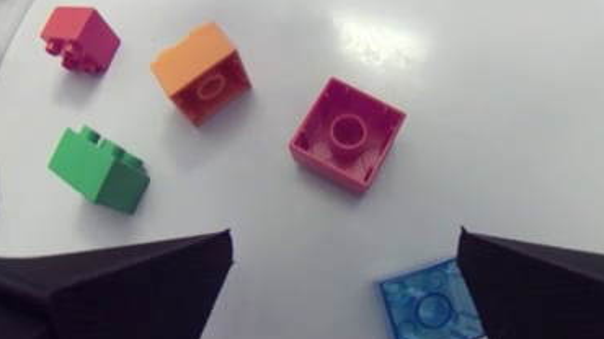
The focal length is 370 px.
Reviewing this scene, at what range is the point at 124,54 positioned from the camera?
0.569ft

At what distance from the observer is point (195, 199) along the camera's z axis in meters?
0.152

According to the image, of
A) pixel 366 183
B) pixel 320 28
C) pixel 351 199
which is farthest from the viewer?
pixel 320 28

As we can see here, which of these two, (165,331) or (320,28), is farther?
(320,28)

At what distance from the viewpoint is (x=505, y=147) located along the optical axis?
0.147 metres

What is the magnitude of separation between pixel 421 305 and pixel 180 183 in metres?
0.108

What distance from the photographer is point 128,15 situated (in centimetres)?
18.0

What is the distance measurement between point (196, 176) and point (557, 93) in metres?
0.177

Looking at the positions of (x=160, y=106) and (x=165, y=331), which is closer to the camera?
(x=165, y=331)

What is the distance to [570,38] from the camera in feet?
0.517

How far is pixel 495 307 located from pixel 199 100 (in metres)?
0.132

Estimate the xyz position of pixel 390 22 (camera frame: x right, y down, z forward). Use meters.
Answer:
(0.042, -0.072, 0.166)

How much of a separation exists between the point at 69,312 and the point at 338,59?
147mm

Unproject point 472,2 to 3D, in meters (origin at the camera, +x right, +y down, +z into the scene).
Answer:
(0.089, -0.089, 0.166)

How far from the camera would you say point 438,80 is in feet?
0.514

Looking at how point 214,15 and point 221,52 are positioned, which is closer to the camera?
point 221,52

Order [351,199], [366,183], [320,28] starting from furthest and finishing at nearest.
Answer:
[320,28] → [351,199] → [366,183]

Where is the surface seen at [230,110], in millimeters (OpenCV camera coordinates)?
(-32, -26, 160)

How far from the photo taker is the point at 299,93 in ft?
0.525

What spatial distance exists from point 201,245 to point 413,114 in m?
0.106

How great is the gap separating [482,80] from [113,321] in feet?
0.554

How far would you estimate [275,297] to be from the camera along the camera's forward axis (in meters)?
0.140

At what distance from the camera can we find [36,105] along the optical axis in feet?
0.563
